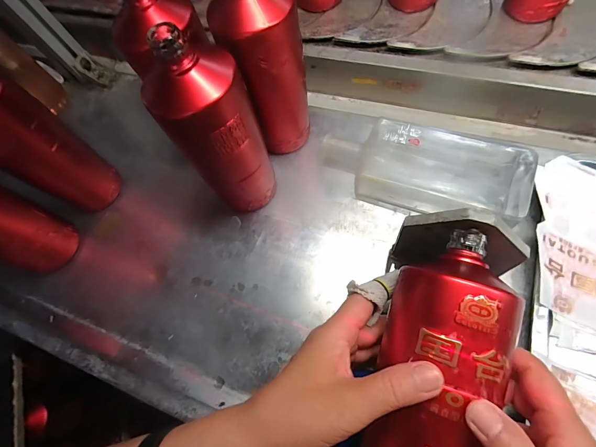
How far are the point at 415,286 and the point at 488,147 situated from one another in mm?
209

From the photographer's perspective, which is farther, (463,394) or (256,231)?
(256,231)

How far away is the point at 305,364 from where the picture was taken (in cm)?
21.1

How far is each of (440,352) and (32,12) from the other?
680mm

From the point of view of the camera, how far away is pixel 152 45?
239mm

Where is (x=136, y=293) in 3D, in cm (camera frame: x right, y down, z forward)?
(-20.0, 8.6, 38.7)

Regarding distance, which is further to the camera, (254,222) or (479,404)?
(254,222)

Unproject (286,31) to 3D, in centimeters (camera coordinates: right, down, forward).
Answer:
(-1.1, -18.2, 29.6)

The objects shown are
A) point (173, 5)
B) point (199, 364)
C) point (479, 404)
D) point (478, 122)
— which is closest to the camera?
point (479, 404)

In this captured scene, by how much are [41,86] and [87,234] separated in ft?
1.02

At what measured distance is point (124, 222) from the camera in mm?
437

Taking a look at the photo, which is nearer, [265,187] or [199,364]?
[199,364]

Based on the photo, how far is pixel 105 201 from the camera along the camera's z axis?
1.502ft

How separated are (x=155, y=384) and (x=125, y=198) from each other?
0.27 metres

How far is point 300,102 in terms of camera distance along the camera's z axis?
371 mm

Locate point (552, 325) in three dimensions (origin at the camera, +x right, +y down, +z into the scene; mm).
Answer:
(243, 98, 298)

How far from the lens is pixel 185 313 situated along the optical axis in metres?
0.37

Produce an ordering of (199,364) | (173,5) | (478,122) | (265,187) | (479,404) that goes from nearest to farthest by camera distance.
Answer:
(479,404) → (173,5) → (199,364) → (265,187) → (478,122)

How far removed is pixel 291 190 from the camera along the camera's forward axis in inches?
16.40

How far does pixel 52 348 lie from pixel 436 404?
41.5 centimetres

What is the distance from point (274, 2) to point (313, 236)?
240mm

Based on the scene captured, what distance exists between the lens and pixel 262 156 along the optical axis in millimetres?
352

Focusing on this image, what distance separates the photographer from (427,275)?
0.23 meters
